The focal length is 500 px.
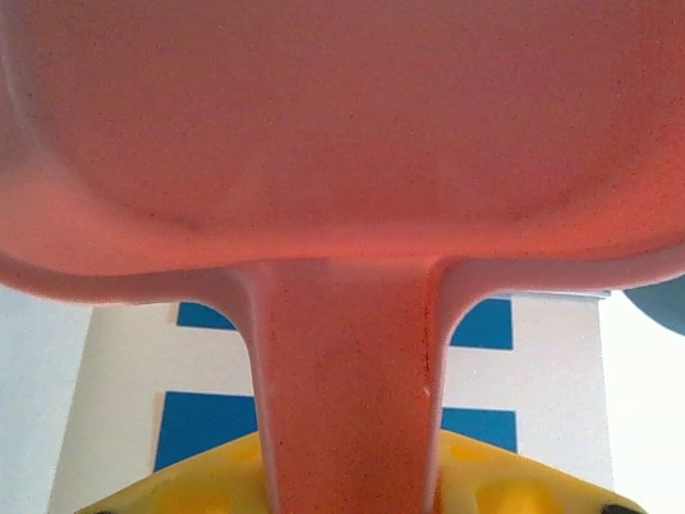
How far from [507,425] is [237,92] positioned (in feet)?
3.01

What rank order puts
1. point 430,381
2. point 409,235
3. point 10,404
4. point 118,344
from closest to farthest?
1. point 430,381
2. point 409,235
3. point 10,404
4. point 118,344

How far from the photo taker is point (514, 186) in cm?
9.3

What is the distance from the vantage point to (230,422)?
835mm

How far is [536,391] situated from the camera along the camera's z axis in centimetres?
91.9

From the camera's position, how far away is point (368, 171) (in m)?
0.09

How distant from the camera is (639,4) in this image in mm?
88

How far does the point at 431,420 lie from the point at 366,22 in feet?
0.23

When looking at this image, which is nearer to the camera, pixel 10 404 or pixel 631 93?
pixel 631 93

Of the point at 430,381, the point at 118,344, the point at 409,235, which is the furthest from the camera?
the point at 118,344

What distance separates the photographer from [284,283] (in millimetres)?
65

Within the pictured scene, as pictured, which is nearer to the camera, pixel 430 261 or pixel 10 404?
pixel 430 261

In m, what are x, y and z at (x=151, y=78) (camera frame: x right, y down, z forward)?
(-0.035, -0.033, 0.093)

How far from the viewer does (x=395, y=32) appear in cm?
9.2

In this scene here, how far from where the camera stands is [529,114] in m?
0.09

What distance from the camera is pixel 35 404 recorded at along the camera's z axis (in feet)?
2.13

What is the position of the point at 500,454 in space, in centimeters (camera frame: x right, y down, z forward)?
(2.5, 3.2, 7.9)

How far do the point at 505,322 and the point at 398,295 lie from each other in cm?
95.4

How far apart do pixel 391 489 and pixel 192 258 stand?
0.161ft

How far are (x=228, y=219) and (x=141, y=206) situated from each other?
17mm

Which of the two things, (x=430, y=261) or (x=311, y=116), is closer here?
(x=430, y=261)

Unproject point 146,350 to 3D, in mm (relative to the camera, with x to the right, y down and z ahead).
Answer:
(-333, 160, 852)
